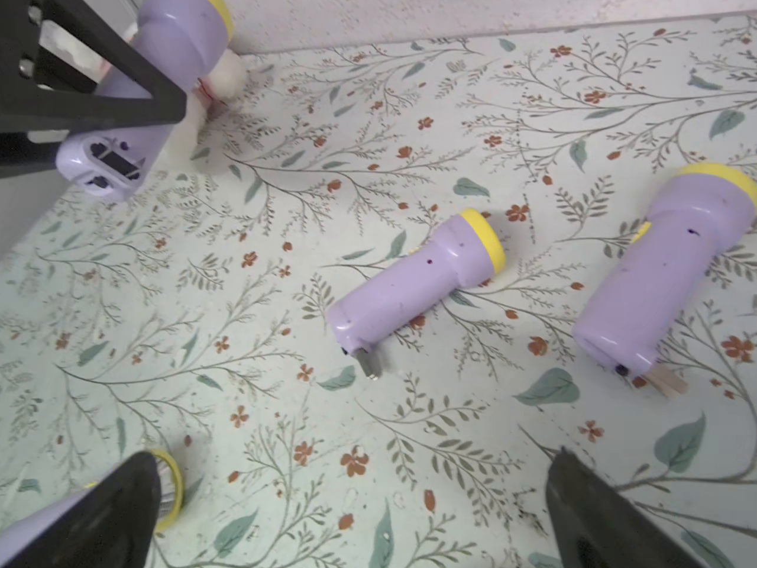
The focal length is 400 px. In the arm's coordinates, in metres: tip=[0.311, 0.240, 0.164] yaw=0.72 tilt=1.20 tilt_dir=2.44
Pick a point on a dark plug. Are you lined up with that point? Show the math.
Dark plug: pixel (116, 166)
Where the gripper would land if lowered vertically: (458, 552)
Offset right in the picture ≈ -0.104 m
Offset up in the picture ≈ 0.119 m
Picture right, in the arm's axes = (cos(yaw), sin(yaw)) = (cos(0.72), sin(0.72)) = (0.752, 0.659)
Picture up, in the arm's axes = (-sin(yaw), cos(yaw)) = (-0.659, 0.752)
Move = offset right × picture right + offset up × picture up = -0.104 × (0.752, 0.659) + 0.119 × (-0.659, 0.752) = (-0.157, 0.021) m
New position = tip + move = (0.311, 0.240) + (-0.157, 0.021) = (0.154, 0.261) m
Distance to move = √((-0.157)² + 0.021²) = 0.158 m
Lined up (within 0.02 m)? 0.158 ≥ 0.02, so no
